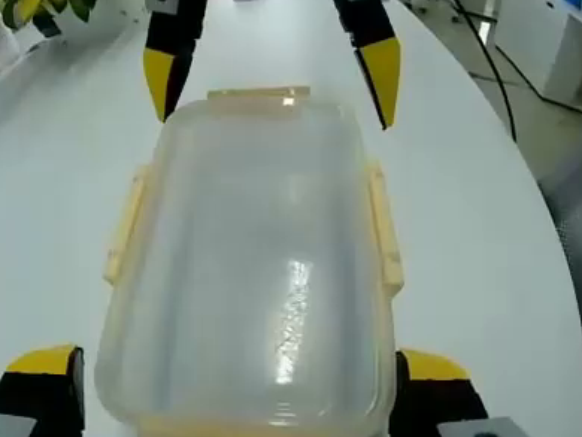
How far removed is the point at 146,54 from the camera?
0.147m

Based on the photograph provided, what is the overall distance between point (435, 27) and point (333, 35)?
2577mm

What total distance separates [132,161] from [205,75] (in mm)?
140

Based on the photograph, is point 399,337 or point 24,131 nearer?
point 399,337

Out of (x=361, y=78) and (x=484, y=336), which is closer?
(x=484, y=336)

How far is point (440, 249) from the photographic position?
19.8 centimetres

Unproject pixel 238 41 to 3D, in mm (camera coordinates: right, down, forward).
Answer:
(-62, -233, 364)

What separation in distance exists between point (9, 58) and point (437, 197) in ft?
2.842

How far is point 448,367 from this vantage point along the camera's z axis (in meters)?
0.089

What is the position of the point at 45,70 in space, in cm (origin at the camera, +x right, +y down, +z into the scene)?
(-42.1, -26.3, 38.4)

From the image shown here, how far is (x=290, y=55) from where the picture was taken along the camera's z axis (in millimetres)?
335

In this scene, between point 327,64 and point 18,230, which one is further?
point 327,64

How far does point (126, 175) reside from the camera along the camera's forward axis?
0.772ft

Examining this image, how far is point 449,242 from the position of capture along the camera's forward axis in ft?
0.659

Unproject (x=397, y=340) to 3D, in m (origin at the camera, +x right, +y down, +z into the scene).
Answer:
(0.064, 0.070, 0.166)

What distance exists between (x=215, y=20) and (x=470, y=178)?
42.4 centimetres

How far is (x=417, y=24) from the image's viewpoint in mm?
408

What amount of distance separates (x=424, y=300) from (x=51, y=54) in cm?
71.6

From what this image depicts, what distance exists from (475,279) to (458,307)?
0.025m

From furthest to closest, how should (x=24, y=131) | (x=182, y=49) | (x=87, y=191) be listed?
(x=24, y=131) → (x=87, y=191) → (x=182, y=49)

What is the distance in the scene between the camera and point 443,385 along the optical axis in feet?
0.262

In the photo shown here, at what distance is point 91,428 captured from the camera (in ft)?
0.422

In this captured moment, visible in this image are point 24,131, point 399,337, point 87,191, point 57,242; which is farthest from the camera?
point 24,131
